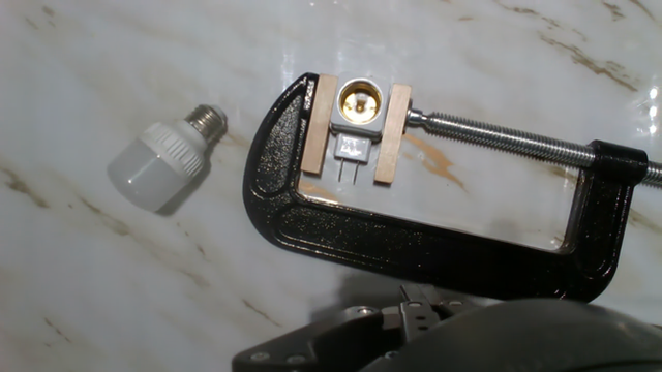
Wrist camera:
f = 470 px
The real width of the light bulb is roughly 4.8 centimeters.
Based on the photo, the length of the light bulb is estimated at 9.2 centimeters.
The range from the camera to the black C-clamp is 36.3 centimeters.
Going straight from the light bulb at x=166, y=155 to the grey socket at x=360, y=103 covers 14.6 centimeters.
